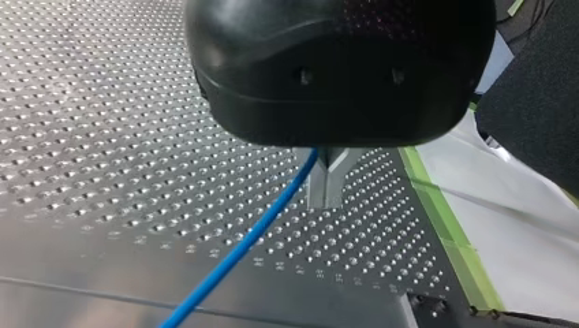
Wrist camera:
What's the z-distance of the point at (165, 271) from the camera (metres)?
0.321 metres
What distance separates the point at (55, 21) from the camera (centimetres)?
53.7 centimetres
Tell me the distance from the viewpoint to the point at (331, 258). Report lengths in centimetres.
40.4 centimetres
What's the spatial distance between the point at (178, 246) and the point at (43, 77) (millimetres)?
254 millimetres
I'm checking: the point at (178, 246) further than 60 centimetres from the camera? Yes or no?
No
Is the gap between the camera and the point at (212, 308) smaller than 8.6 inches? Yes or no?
No
